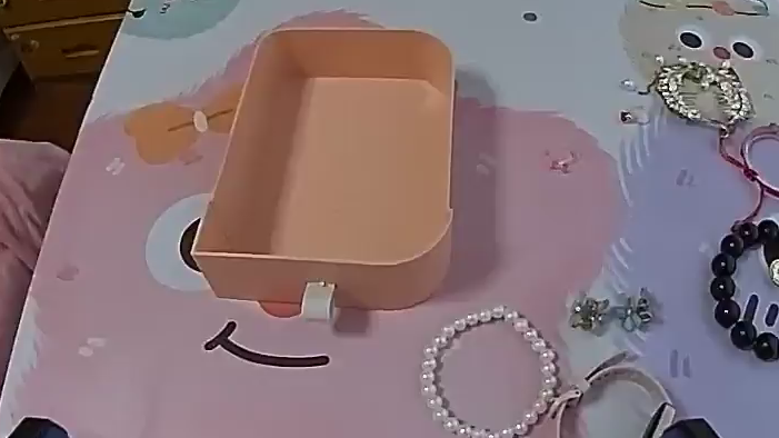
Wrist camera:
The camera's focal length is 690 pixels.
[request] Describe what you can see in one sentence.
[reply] An empty peach-coloured drawer-like box sits on a table covered with a colourful cartoon print, with several bracelets and other small pieces of jewellery to its right.
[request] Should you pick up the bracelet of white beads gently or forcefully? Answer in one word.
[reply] Gently
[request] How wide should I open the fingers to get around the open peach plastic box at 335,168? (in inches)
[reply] about 5.5 inches
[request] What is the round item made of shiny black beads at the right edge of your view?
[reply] A black beaded bracelet
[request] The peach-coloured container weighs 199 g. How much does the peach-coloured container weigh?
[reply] The peach-coloured container weighs 199 g.
